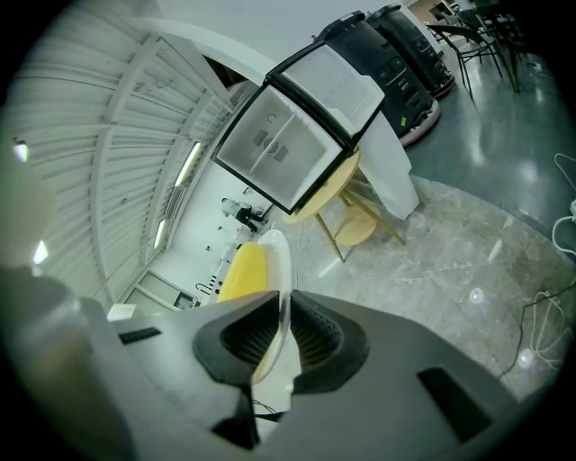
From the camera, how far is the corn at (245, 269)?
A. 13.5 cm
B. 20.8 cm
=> A
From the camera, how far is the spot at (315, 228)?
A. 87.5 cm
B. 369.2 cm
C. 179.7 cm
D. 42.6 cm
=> C
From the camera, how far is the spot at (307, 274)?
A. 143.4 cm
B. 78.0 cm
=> A
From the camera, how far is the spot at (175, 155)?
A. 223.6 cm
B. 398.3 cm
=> A
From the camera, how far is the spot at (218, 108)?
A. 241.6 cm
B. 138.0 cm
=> A
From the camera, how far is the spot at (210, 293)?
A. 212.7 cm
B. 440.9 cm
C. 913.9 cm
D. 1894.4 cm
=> A
